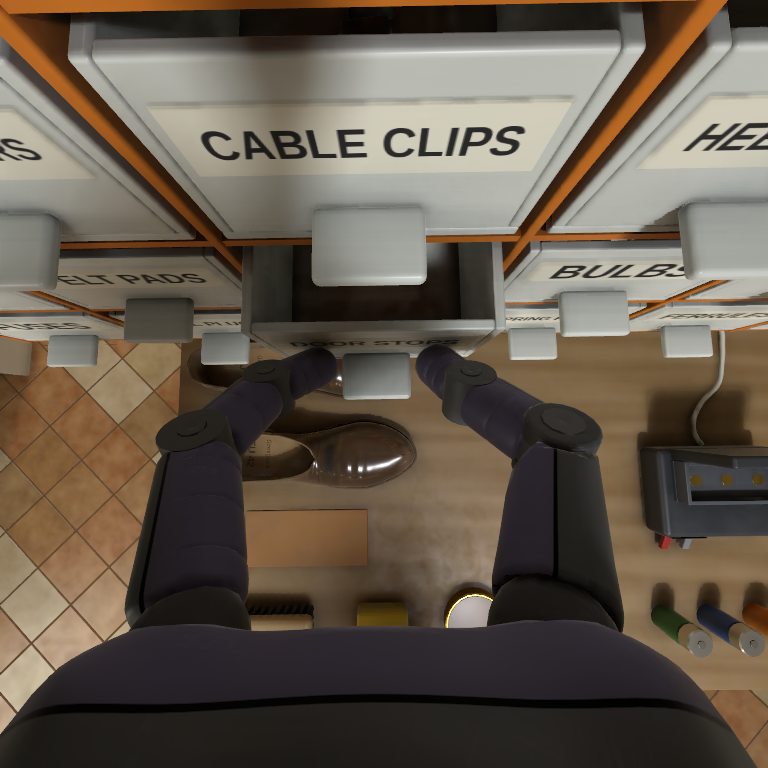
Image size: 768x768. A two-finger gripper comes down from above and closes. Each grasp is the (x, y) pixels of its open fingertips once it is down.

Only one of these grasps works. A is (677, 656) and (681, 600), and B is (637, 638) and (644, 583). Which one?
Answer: A

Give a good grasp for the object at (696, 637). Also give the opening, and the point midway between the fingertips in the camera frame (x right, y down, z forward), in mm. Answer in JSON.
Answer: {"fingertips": [[669, 646], [689, 611]], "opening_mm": 54, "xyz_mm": [396, 328, 438]}

